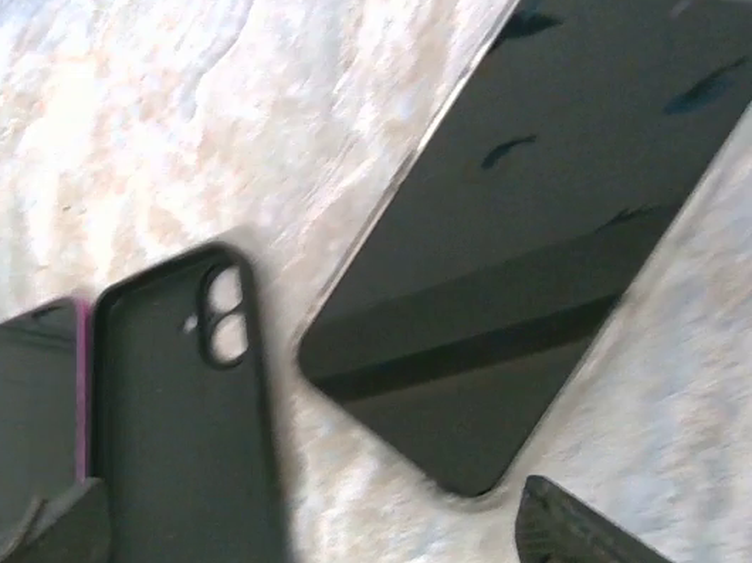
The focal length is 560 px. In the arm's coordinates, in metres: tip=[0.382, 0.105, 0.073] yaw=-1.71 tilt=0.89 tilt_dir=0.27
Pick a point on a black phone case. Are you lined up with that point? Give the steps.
Black phone case: at (182, 454)
Where the gripper would land if lowered vertically: (422, 506)
Offset right in the image: about -0.079 m
Offset up in the image: about 0.016 m
Image right, in the arm's axes = (cos(yaw), sin(yaw)) = (cos(-1.71), sin(-1.71)) = (-0.139, -0.990)
Image up, in the arm's axes = (-sin(yaw), cos(yaw)) = (0.990, -0.139)
Move = offset right * image right + offset up * image up = -0.079 * (-0.139, -0.990) + 0.016 * (0.990, -0.139) = (0.027, 0.076) m
Goal = tip + move = (0.382, 0.105) + (0.027, 0.076) = (0.409, 0.181) m
Length of the move = sqrt(0.027^2 + 0.076^2) = 0.081 m
Lined up (within 0.02 m)? 0.081 >= 0.02, so no
